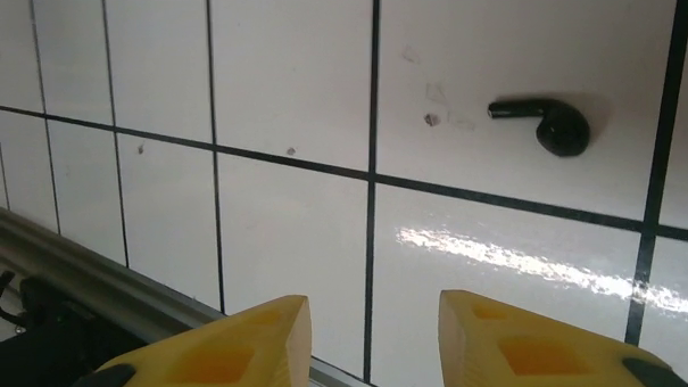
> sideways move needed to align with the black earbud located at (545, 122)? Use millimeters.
Seen from the wrist camera, the black earbud located at (545, 122) is offset from the fingertips by 56 millimeters to the right.
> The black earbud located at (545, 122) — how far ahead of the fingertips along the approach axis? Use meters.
The forward distance from the fingertips along the tool axis to the black earbud located at (545, 122) is 0.07 meters.
